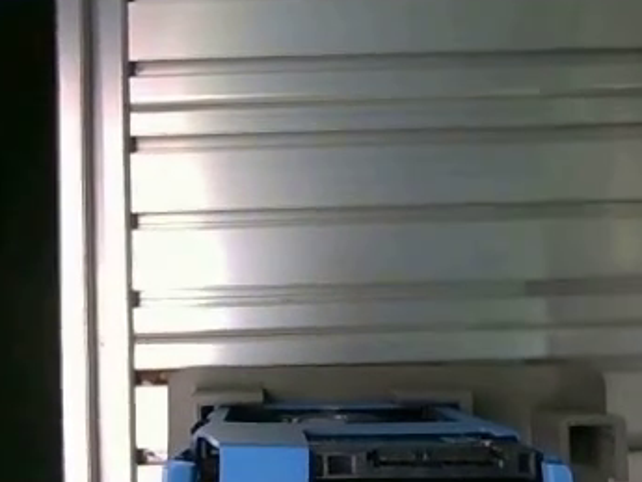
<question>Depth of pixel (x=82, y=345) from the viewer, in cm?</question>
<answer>36.1 cm</answer>
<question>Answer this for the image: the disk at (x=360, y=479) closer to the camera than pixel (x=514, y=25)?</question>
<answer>yep</answer>
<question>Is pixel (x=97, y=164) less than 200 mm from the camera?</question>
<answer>nope</answer>
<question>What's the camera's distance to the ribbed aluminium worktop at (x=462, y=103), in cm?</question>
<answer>39.1 cm</answer>
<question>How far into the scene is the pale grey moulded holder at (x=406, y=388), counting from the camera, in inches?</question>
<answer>14.4 in</answer>
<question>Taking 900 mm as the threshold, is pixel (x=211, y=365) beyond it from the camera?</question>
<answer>nope</answer>
